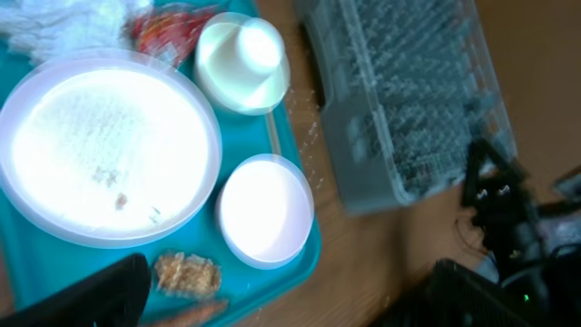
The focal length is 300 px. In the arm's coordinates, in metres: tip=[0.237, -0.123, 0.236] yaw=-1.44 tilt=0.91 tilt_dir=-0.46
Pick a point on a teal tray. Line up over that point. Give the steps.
Teal tray: at (49, 262)
Spot straight below the gripper: (144, 250)
Offset right in the picture ≈ -0.072 m
Offset up in the picture ≈ -0.011 m
Picture right, in the arm's axes = (cos(yaw), sin(yaw)) = (cos(-1.44), sin(-1.44)) = (0.130, -0.991)
Picture up, in the arm's axes = (-sin(yaw), cos(yaw)) = (0.991, 0.130)
Move = offset right × picture right + offset up × picture up = -0.072 × (0.130, -0.991) + (-0.011) × (0.991, 0.130) = (-0.020, 0.070) m
Target = tip + move = (0.237, -0.123) + (-0.020, 0.070) = (0.217, -0.053) m
Length of the move = √((-0.020)² + 0.070²) = 0.073 m
Lined up before moving (within 0.02 m)? 0.073 ≥ 0.02, so no
